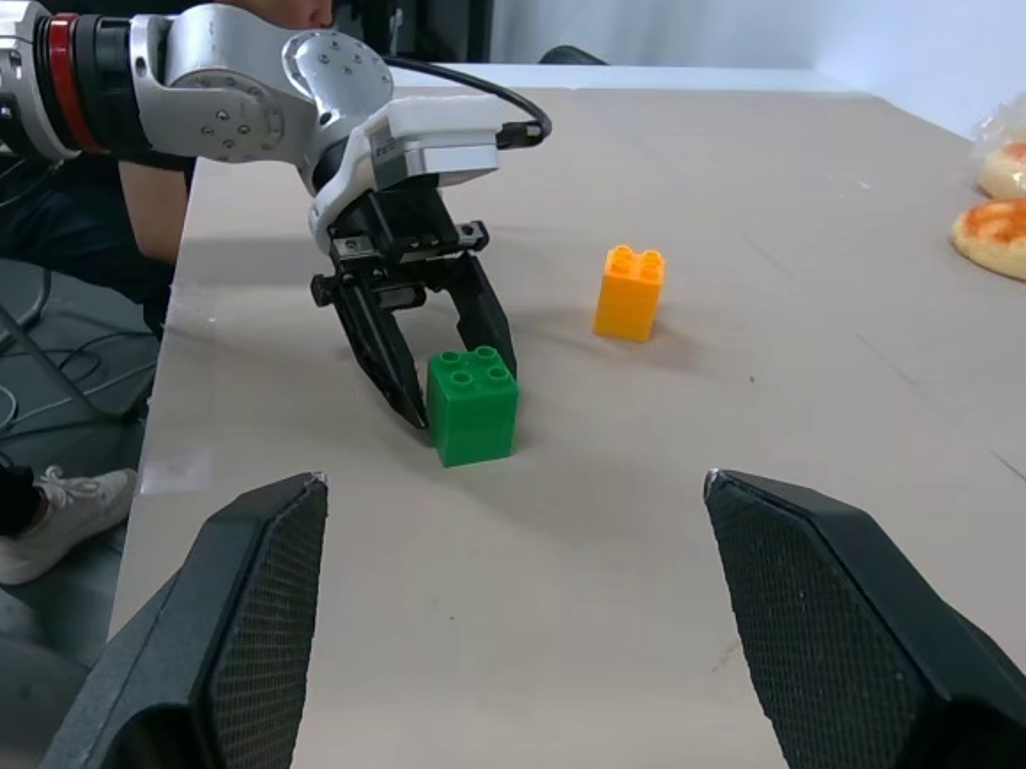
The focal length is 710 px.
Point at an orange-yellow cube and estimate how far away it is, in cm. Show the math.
Pixel: (630, 294)
Edge pixels: (621, 338), (638, 252)
Apparent span = √((638 − 621)² + (338 − 252)²) = 88 px
Actual span ≈ 4.7 cm
Distance from the camera = focal length × actual span / apparent span = 710 × 4.7 / 88 = 37.9 cm
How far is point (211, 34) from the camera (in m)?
0.297
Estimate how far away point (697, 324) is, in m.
0.398
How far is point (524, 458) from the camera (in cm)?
29.9
